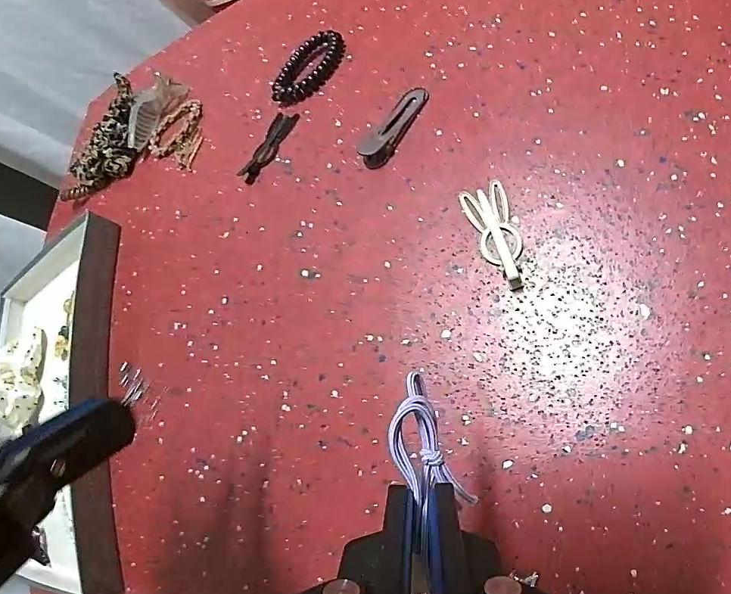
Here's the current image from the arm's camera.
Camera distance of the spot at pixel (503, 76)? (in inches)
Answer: 9.2
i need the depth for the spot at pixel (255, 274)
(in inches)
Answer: 10.4
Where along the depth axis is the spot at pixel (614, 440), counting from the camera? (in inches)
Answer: 6.1
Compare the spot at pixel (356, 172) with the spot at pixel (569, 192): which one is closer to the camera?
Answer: spot at pixel (569, 192)
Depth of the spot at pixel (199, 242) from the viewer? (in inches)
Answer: 11.7
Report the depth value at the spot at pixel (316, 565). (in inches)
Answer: 7.6
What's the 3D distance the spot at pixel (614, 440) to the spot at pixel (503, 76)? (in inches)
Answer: 7.8
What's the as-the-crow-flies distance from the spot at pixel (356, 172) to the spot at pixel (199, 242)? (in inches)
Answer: 4.6
